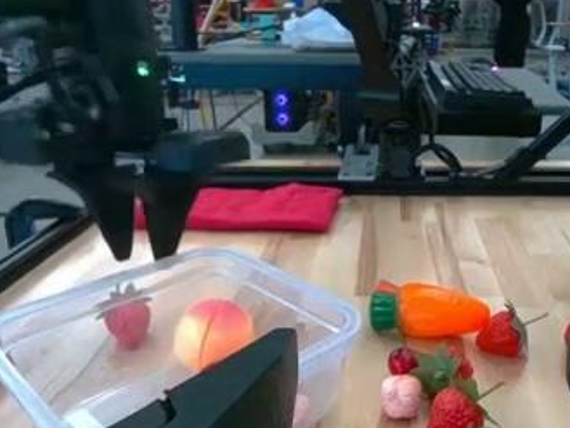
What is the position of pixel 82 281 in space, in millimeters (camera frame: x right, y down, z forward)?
(-188, 66, 569)

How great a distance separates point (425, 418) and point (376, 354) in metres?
0.078

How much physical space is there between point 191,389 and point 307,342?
0.287m

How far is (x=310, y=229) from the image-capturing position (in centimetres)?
64.2

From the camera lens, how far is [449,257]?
0.558 metres

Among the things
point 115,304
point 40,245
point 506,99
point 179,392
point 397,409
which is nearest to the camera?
point 179,392

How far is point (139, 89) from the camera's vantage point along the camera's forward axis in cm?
35.6

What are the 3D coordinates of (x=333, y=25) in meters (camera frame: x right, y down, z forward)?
(0.110, -0.406, 1.241)

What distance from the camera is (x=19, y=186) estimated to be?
3.828 metres

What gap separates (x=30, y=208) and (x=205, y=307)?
1.226 feet

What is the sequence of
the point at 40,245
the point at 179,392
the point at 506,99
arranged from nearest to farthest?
the point at 179,392 → the point at 40,245 → the point at 506,99

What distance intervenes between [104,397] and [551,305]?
35.6 cm

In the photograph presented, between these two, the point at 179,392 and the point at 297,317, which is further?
the point at 297,317

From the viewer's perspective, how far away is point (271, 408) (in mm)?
87

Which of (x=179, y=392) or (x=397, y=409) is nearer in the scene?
(x=179, y=392)

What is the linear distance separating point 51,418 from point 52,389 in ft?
0.398

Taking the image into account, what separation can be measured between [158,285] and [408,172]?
43.1cm

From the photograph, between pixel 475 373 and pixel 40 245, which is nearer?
pixel 475 373

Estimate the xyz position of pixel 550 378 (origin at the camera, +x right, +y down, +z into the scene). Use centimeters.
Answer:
(18.4, 11.5, 36.0)

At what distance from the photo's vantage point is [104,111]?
34.9cm

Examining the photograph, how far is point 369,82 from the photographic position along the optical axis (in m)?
0.681

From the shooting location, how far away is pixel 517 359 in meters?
0.384

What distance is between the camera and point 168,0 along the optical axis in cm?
115.8
